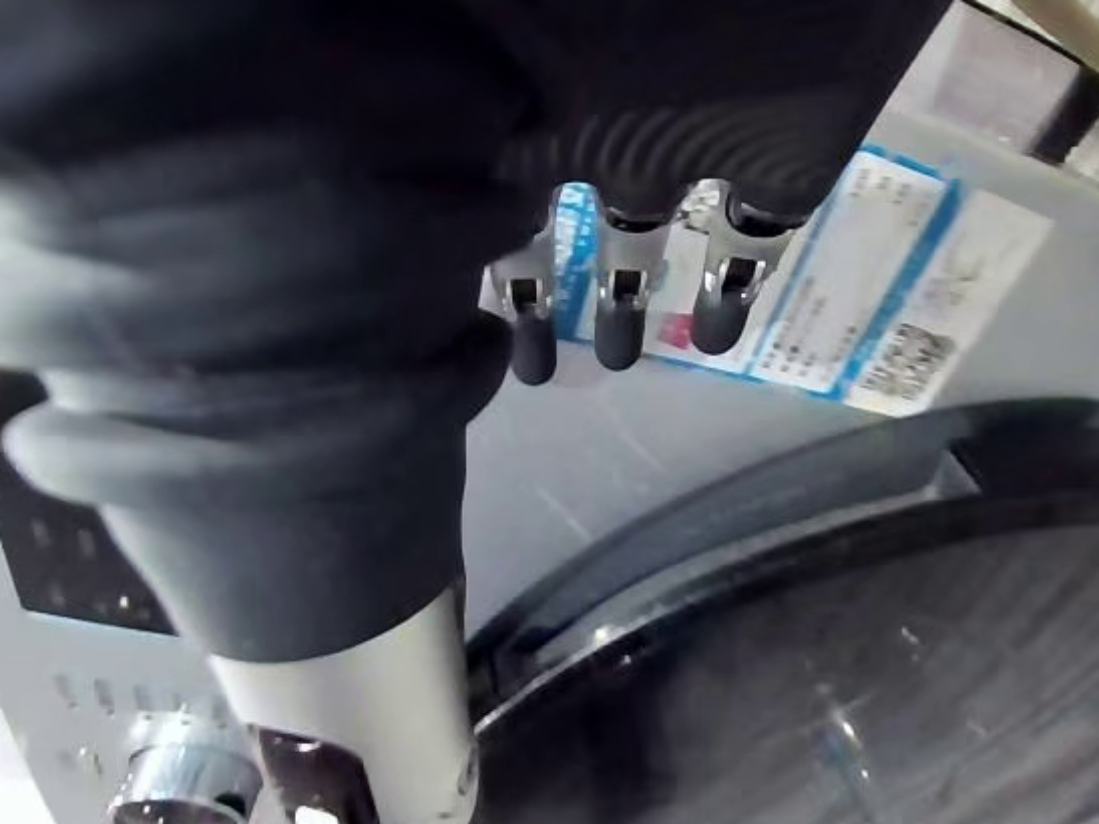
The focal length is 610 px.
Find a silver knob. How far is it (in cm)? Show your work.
Location: (171, 798)
Opposite edges: (128, 765), (256, 800)
Apparent size = √((256 − 128)² + (800 − 765)²) = 133 px
Physical size ≈ 4.8 cm
Distance from the camera = focal length × physical size / apparent size = 610 × 4.8 / 133 = 22.0 cm
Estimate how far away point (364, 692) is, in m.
0.07
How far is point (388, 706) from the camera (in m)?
0.07
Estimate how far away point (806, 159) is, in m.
0.07
